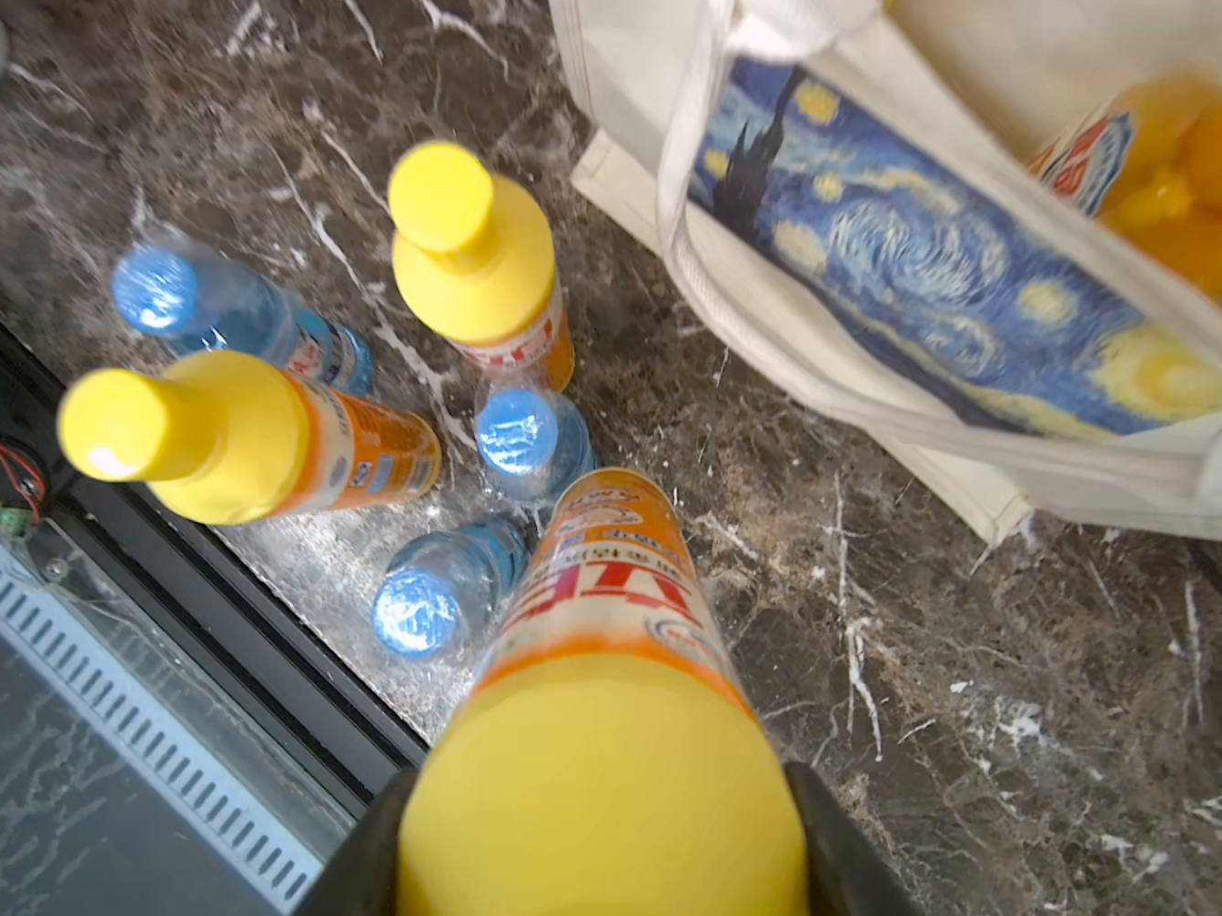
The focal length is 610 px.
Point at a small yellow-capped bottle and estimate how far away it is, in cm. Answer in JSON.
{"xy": [474, 256], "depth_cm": 17.3}
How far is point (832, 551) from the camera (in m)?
0.398
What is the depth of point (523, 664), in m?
0.084
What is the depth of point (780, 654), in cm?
39.4
